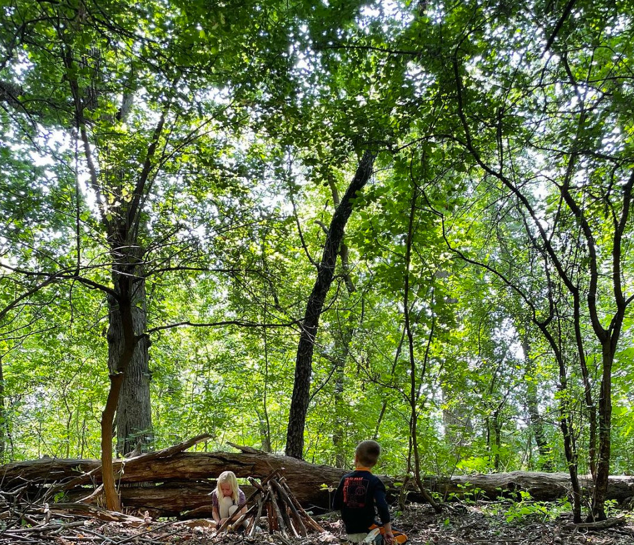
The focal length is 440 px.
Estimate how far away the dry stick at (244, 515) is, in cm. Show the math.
Edges: (246, 503), (246, 527)
Physical size ~ 28.8 cm
Size in the image = 527 - 503 = 24 px
Depth = focal length * physical size / size in the image = 440 * 28.8 / 24 = 528.0 cm
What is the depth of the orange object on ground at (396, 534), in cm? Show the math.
Edges: (371, 528), (407, 538)
Physical size ~ 34.6 cm
Size in the image = sqrt((407 - 371)**2 + (538 - 528)**2) = 37 px
Depth = focal length * physical size / size in the image = 440 * 34.6 / 37 = 411.5 cm
